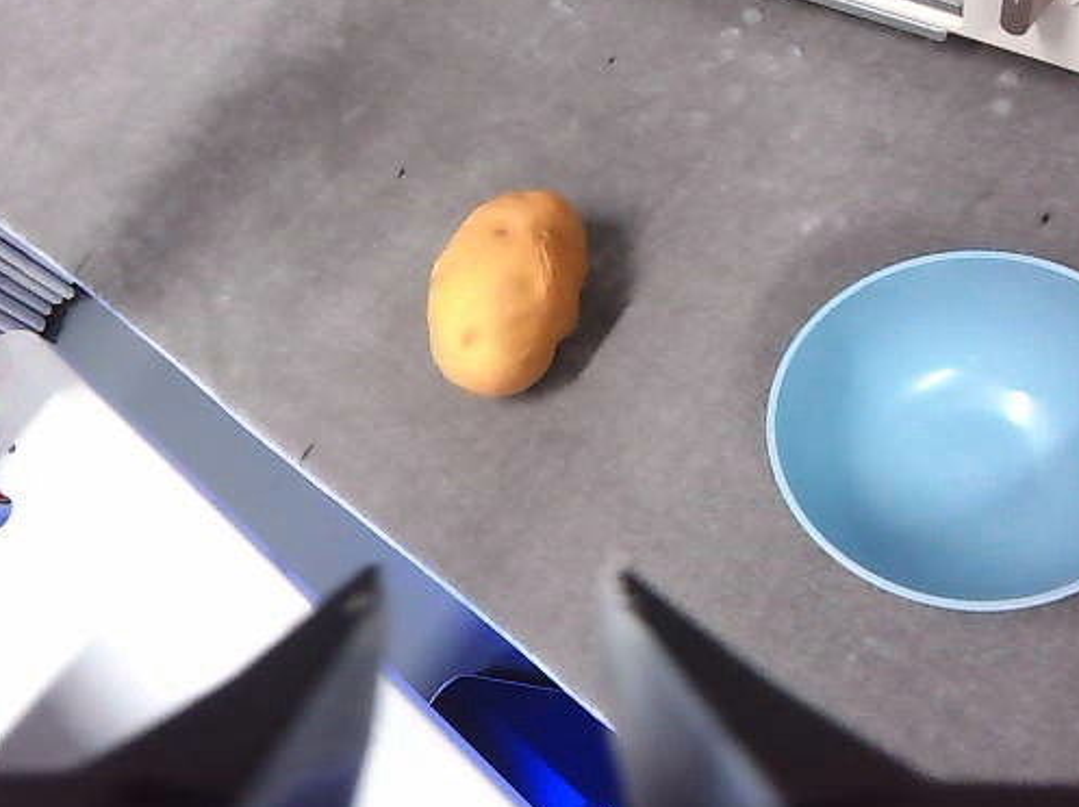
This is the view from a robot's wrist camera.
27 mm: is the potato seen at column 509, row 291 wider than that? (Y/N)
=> Y.
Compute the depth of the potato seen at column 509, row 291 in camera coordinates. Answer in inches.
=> About 15.7 in.
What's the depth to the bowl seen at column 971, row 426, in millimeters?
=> About 361 mm.
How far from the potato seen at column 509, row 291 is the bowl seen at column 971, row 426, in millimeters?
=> About 182 mm.
